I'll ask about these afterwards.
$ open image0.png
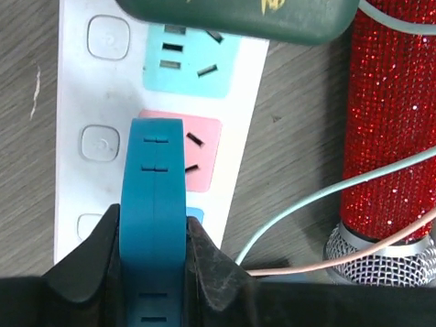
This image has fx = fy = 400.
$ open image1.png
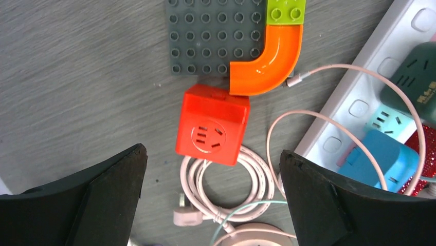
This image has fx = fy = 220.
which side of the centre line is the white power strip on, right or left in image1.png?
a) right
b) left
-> a
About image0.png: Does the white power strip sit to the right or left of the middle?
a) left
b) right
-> a
